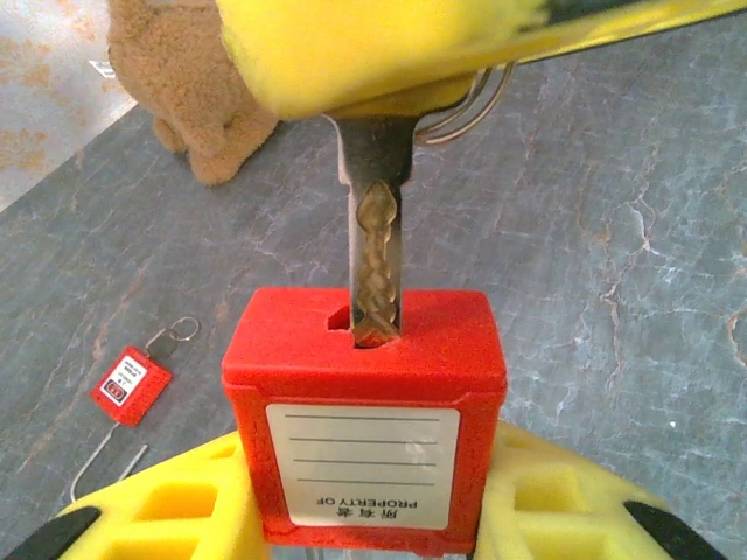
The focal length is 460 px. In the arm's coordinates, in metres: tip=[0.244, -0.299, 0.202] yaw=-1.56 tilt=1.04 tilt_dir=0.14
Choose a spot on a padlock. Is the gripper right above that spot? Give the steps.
Padlock: at (364, 398)
Going straight down, the gripper lands at: (373, 450)
Error right in the picture: about 0.007 m
Error up in the picture: about -0.001 m
Picture right, in the arm's axes = (cos(yaw), sin(yaw)) = (cos(-1.56), sin(-1.56)) = (0.011, -1.000)
Picture up, in the arm's axes = (-sin(yaw), cos(yaw)) = (1.000, 0.011)
Move = error right * picture right + error up * picture up = 0.007 * (0.011, -1.000) + (-0.001) * (1.000, 0.011) = (-0.001, -0.007) m
Goal = tip + move = (0.244, -0.299) + (-0.001, -0.007) = (0.243, -0.306) m
Distance to move = sqrt((-0.001)^2 + (-0.007)^2) = 0.007 m
Lined up (within 0.02 m)? 0.007 < 0.02, so yes
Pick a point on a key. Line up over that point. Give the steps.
Key: at (376, 250)
Going straight down, the gripper lands at: (373, 450)
Error right in the picture: about 0.011 m
Error up in the picture: about 0.016 m
Picture right, in the arm's axes = (cos(yaw), sin(yaw)) = (cos(-1.56), sin(-1.56)) = (0.011, -1.000)
Picture up, in the arm's axes = (-sin(yaw), cos(yaw)) = (1.000, 0.011)
Move = error right * picture right + error up * picture up = 0.011 * (0.011, -1.000) + 0.016 * (1.000, 0.011) = (0.016, -0.011) m
Goal = tip + move = (0.244, -0.299) + (0.016, -0.011) = (0.260, -0.310) m
Distance to move = sqrt(0.016^2 + (-0.011)^2) = 0.019 m
Lined up before the move (within 0.02 m)? 0.019 < 0.02, so yes
